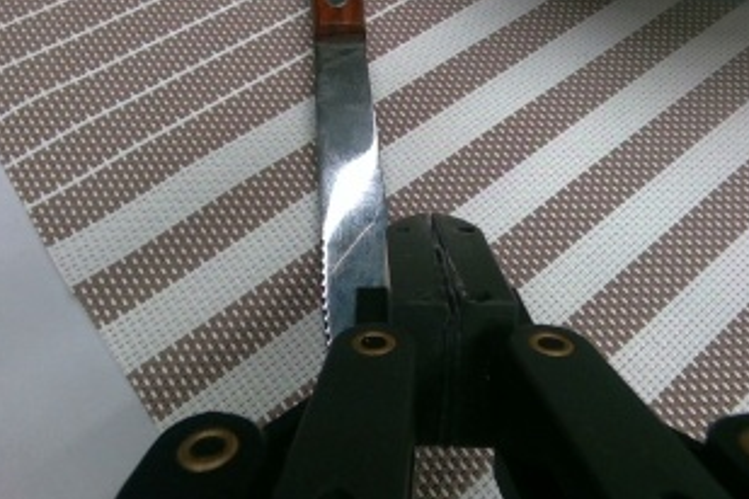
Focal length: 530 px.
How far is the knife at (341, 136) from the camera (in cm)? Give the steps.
Physical size ≈ 1.4 cm
Endpoints: (319, 138), (377, 135)
Size in pixels = sqrt((377 - 319)^2 + (138 - 135)^2) = 58 px
Depth = focal length * physical size / size in pixels = 530 * 1.4 / 58 = 12.8 cm
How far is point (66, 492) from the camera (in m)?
0.097
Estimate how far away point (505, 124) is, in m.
0.132
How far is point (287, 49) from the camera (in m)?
0.137
